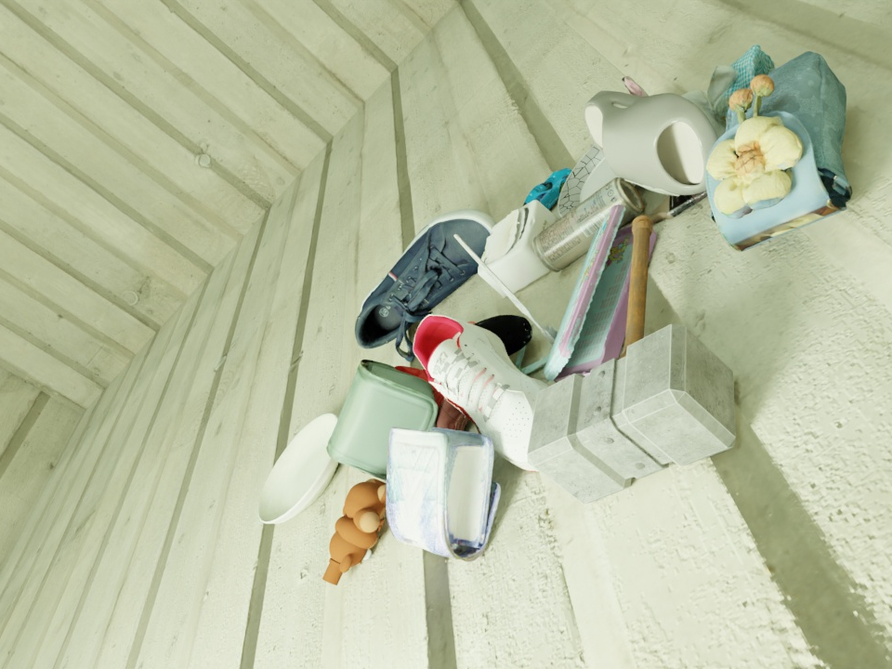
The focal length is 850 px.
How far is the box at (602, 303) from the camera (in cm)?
91.6
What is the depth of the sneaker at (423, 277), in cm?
124.5
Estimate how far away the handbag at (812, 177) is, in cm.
77.7
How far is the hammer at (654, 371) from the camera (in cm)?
79.8
